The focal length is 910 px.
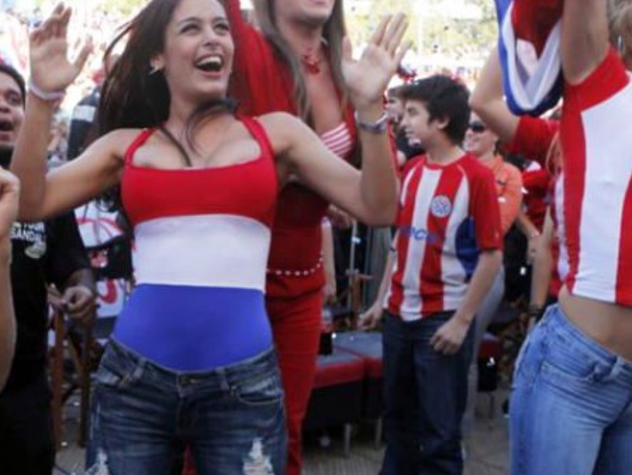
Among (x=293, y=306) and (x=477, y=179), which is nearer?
(x=293, y=306)

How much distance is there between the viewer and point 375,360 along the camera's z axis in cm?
553

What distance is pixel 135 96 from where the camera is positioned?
267 centimetres

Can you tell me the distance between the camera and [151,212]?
2.40 m

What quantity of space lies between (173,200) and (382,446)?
3670 millimetres

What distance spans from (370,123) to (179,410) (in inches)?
37.3

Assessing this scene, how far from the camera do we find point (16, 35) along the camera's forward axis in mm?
17159

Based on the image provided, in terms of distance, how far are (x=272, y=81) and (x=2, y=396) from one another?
1.31m

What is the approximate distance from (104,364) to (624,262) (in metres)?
1.38

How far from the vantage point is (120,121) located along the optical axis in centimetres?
270

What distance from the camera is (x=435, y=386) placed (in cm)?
417

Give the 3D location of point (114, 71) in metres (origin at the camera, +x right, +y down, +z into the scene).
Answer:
(-0.60, -0.50, 2.68)

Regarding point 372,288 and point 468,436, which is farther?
point 372,288

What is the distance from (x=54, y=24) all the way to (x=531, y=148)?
1.59 meters

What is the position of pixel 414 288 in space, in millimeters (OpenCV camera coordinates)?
(458, 236, 4325)

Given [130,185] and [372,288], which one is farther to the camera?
[372,288]

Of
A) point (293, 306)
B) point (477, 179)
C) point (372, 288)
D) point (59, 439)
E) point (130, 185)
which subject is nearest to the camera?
point (130, 185)

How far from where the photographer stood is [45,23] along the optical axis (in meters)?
2.52

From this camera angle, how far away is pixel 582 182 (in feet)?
8.19

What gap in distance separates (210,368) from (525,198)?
493cm

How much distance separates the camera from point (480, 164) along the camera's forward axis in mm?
4417

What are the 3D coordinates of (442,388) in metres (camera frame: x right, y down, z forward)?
(0.57, 0.68, 4.17)

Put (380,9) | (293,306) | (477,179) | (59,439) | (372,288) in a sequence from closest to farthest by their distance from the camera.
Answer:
(293,306)
(477,179)
(59,439)
(372,288)
(380,9)
